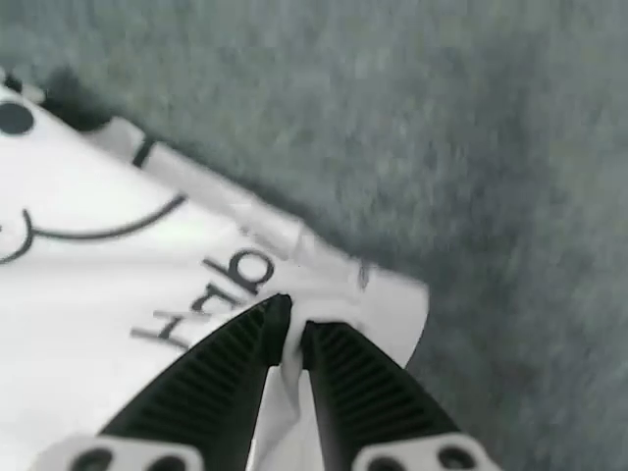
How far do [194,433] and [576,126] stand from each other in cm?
19.9

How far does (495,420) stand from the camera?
0.182m

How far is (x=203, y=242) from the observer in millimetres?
147

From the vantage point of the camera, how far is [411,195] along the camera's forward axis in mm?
181

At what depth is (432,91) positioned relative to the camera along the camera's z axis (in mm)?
185

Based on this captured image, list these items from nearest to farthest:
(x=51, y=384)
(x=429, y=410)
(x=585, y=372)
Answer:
1. (x=429, y=410)
2. (x=51, y=384)
3. (x=585, y=372)

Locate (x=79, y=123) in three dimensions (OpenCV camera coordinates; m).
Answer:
(-0.087, -0.040, 0.159)

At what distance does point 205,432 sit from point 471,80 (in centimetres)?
17.1

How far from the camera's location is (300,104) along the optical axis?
17.5 centimetres

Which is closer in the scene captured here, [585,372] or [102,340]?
[102,340]

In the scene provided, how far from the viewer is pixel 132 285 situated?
0.143m

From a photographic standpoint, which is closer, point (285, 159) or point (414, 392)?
point (414, 392)

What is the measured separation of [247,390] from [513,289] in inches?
5.24

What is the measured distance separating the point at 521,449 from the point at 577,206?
106mm

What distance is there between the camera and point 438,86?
18.6 centimetres

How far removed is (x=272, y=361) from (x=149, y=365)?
47 millimetres

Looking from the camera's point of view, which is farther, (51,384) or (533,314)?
(533,314)

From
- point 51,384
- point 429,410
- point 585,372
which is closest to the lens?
point 429,410

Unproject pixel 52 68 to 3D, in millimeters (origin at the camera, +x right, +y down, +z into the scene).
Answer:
(-97, -60, 158)

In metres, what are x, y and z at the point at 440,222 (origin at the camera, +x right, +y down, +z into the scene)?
(0.048, -0.006, 0.183)

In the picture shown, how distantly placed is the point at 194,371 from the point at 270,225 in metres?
0.066

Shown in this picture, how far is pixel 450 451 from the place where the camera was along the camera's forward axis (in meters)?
0.075

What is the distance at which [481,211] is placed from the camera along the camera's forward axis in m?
0.186
